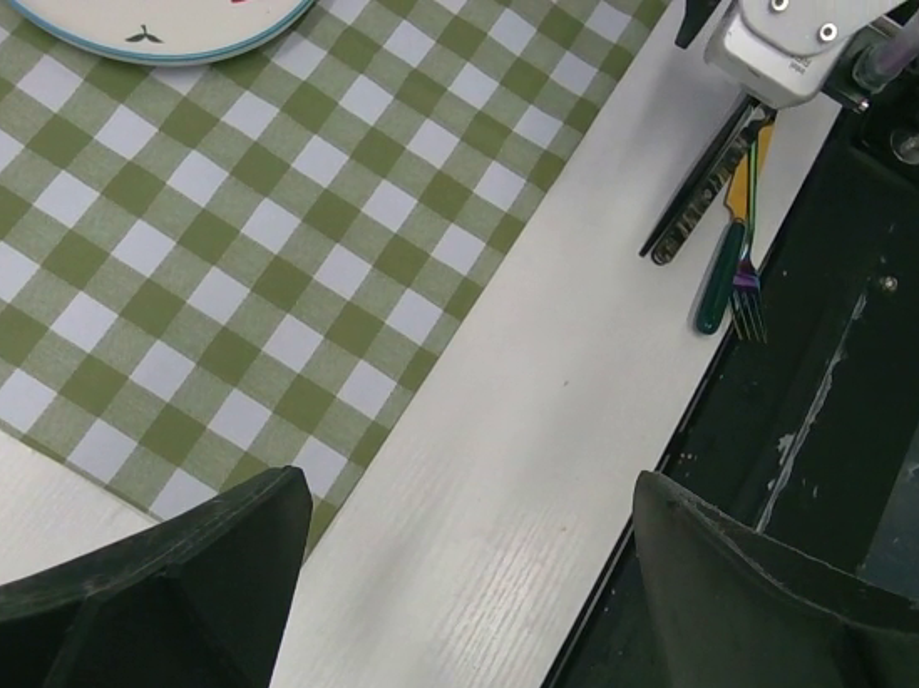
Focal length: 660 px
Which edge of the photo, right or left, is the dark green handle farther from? Left.
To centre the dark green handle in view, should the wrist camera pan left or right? Right.
